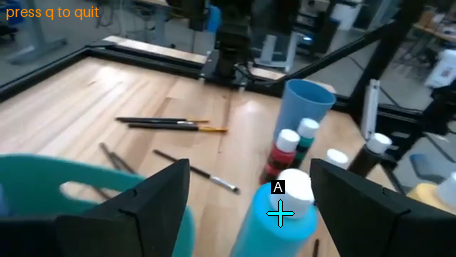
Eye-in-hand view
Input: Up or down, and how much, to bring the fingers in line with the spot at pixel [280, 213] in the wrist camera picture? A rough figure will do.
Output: Down: 5cm.
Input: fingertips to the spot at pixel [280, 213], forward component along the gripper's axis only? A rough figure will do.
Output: Roughly 3cm.
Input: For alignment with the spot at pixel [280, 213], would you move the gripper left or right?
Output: Right.
